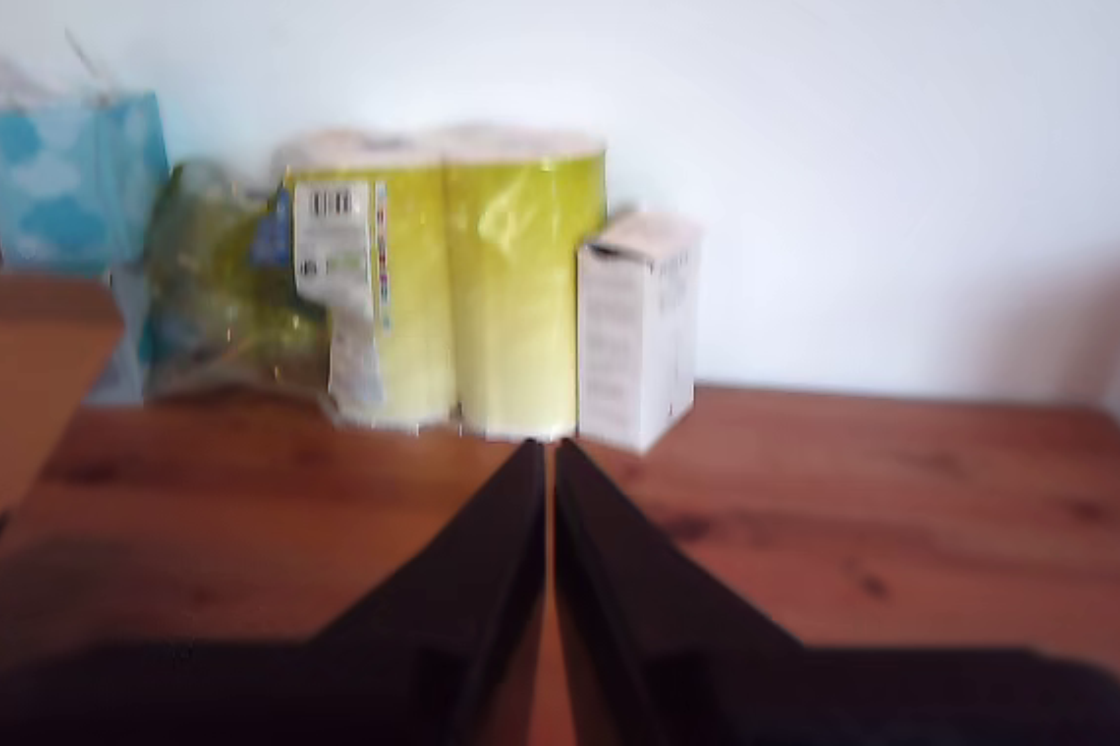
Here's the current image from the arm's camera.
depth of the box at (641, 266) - 23.8in
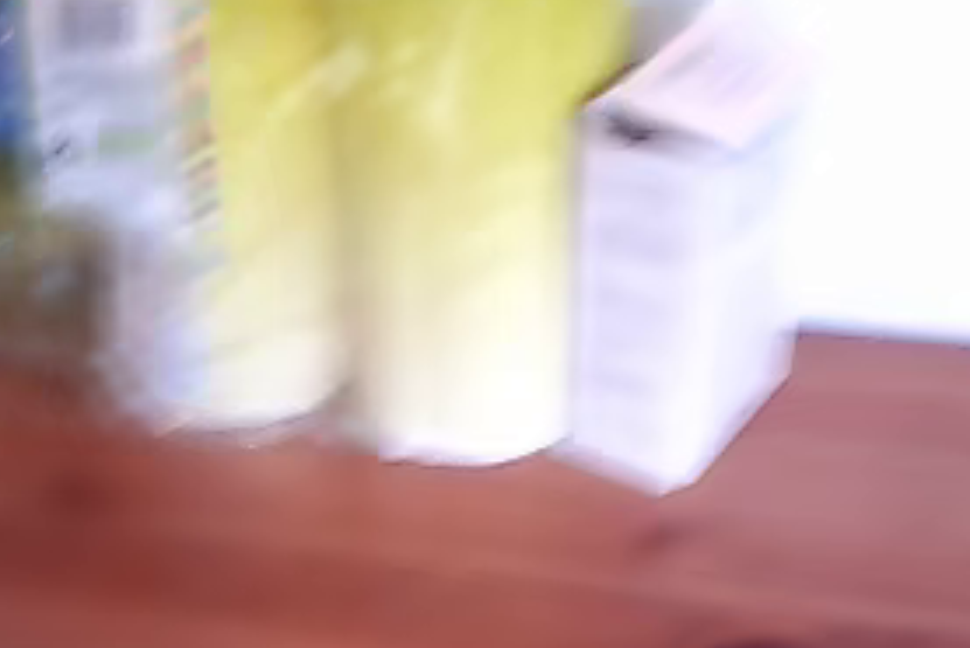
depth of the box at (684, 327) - 23.4in
